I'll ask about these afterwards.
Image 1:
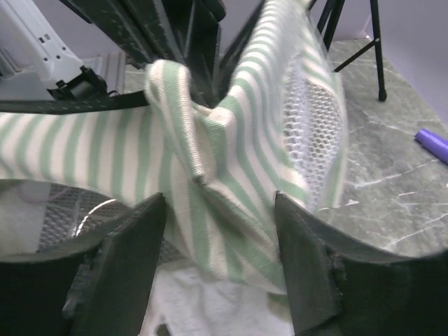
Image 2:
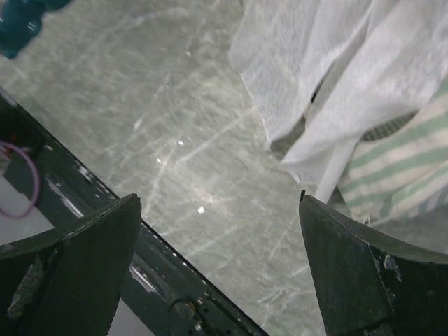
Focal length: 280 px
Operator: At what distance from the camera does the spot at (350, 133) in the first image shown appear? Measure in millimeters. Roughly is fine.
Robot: 584 millimeters
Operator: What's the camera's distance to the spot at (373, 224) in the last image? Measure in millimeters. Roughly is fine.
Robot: 308 millimeters
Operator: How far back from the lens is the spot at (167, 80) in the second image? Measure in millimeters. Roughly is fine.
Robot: 440 millimeters
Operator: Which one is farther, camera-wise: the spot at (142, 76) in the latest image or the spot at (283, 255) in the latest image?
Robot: The spot at (142, 76) in the latest image
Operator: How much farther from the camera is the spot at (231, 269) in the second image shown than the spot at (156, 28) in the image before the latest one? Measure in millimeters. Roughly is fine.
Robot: 249 millimeters
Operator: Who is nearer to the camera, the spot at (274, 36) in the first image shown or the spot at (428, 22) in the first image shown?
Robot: The spot at (274, 36) in the first image shown
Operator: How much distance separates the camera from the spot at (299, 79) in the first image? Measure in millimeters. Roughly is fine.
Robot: 187 millimeters
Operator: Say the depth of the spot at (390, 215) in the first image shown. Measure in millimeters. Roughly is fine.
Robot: 474 millimeters
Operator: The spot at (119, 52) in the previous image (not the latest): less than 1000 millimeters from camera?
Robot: Yep
